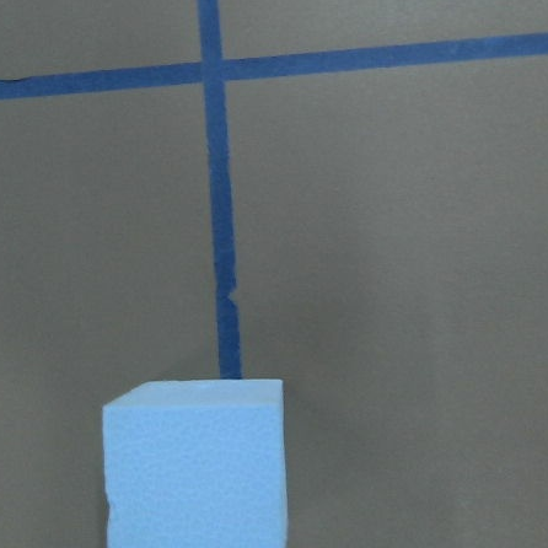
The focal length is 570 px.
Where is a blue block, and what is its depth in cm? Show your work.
Location: (194, 449)
Edges: (105, 467), (283, 462)
Size in the image = sqrt((283 - 105)^2 + (467 - 462)^2) = 178 px
True size: about 5.6 cm
Depth = focal length * true size / size in the image = 570 * 5.6 / 178 = 17.9 cm
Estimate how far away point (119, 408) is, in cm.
18.1
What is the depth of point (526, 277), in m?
0.239
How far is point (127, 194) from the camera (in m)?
0.257
